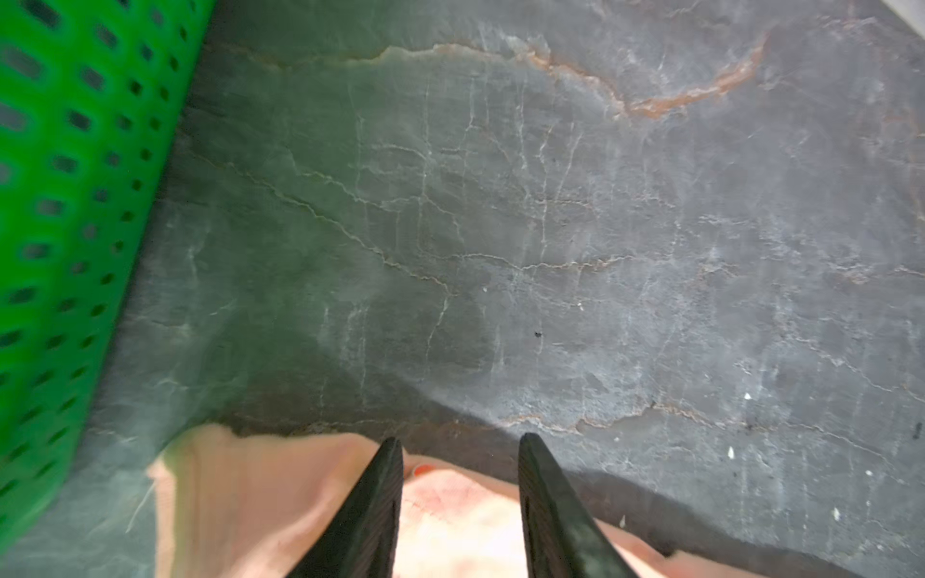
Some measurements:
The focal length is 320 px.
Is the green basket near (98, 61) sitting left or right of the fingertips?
left
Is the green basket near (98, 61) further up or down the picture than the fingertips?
up
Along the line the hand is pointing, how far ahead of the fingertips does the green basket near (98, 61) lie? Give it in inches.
about 0.5 inches
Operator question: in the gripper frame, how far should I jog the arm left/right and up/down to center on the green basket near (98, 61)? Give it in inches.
left: 2.8 inches and up: 3.7 inches
